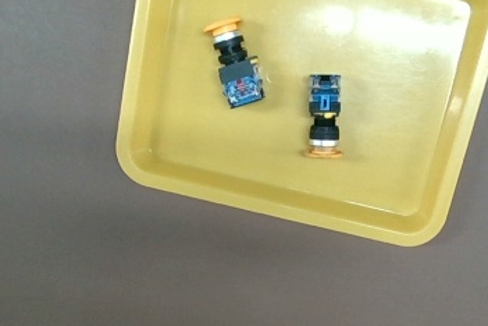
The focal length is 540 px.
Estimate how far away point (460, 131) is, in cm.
50.5
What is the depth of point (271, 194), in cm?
54.2
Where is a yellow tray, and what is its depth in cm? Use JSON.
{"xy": [405, 22], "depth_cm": 51.0}
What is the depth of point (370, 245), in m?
0.562
